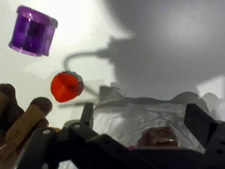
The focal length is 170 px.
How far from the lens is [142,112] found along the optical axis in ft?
0.945

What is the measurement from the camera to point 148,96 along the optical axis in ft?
1.043

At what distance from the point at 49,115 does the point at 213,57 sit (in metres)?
0.310

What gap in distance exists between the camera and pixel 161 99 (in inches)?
12.65

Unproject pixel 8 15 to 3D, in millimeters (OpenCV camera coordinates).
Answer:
(-160, -105, 259)

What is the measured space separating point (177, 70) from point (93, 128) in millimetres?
176

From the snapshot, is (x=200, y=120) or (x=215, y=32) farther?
(x=215, y=32)

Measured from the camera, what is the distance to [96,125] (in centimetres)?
27.9

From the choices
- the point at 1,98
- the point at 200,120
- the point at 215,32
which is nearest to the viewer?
the point at 200,120

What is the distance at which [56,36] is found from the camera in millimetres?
273

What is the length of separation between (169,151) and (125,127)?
0.723ft

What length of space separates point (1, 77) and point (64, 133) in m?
0.237

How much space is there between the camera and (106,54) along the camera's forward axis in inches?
11.36

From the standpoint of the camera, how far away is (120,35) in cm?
28.1

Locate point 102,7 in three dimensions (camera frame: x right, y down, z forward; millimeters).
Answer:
(-16, -118, 266)

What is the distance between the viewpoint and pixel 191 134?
0.316m

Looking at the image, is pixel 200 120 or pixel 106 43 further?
pixel 106 43
